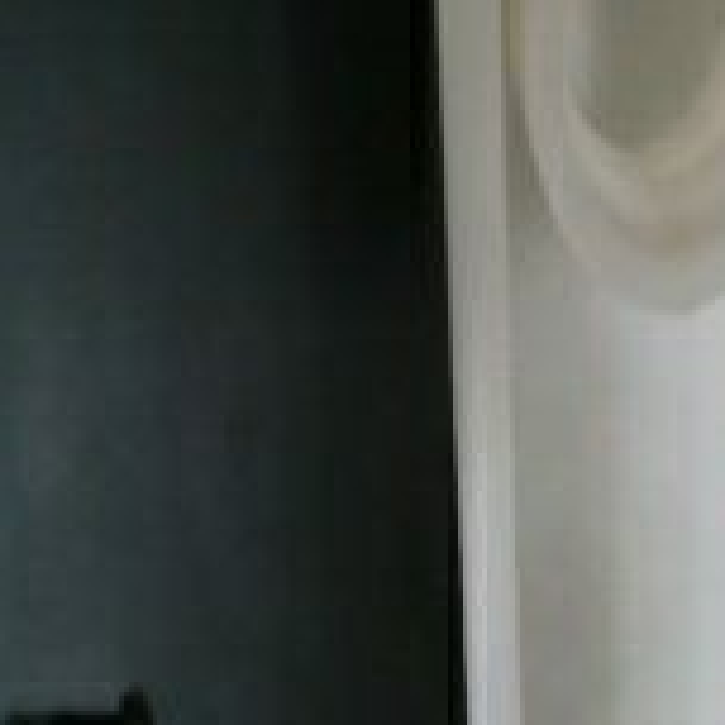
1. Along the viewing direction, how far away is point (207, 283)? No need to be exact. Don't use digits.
twelve centimetres
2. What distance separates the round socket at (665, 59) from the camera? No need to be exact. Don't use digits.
ten centimetres
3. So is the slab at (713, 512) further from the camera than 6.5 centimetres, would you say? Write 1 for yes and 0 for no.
1
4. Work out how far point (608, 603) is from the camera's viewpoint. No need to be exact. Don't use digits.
twelve centimetres
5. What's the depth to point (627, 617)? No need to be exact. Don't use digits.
twelve centimetres
